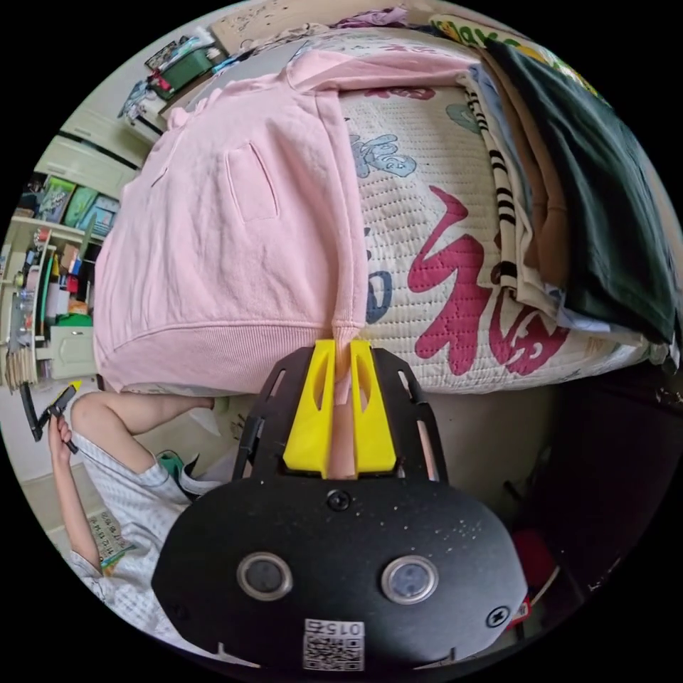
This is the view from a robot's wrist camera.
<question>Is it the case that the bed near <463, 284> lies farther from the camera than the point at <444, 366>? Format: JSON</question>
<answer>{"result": false}</answer>
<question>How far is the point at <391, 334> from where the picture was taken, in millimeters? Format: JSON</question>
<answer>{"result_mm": 291}</answer>
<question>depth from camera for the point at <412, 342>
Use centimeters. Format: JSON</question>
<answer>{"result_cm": 28.8}</answer>
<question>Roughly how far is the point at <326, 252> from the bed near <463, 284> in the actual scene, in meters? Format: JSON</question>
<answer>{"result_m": 0.207}</answer>
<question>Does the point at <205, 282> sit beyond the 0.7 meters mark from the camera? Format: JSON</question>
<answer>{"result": false}</answer>
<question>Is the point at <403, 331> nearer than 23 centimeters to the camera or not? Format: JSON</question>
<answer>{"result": false}</answer>
